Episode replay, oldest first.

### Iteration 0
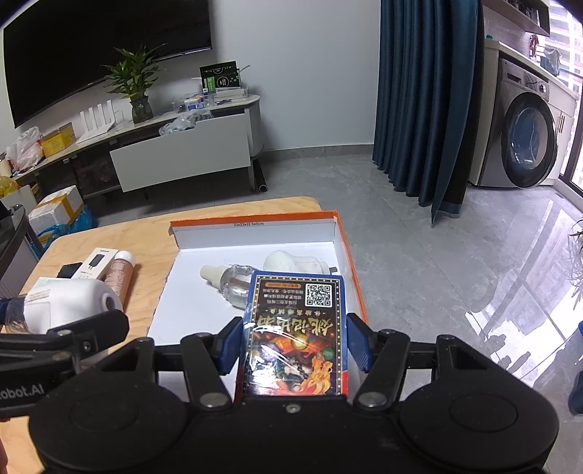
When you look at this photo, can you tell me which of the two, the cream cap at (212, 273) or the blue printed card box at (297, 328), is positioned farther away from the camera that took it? the cream cap

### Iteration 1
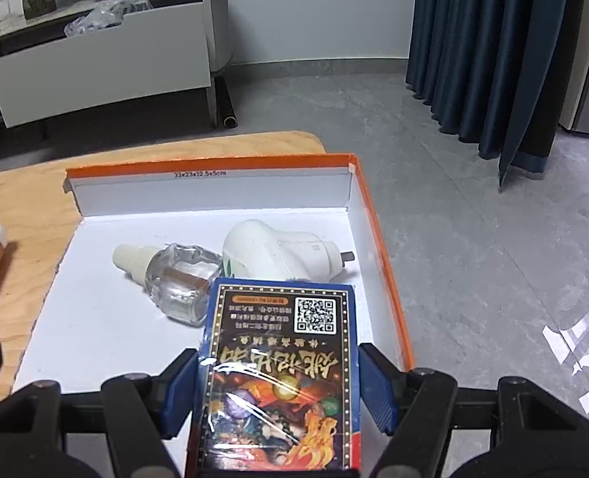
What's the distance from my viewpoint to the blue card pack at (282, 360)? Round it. 5 inches
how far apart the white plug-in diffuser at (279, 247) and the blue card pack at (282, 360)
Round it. 4 inches
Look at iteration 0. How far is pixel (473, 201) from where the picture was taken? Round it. 48 inches
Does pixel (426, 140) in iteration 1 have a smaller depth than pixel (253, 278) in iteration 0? no
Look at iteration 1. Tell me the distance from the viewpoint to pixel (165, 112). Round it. 52 inches
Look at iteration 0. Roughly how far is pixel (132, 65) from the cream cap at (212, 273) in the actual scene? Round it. 48 inches
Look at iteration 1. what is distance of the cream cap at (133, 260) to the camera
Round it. 10 inches
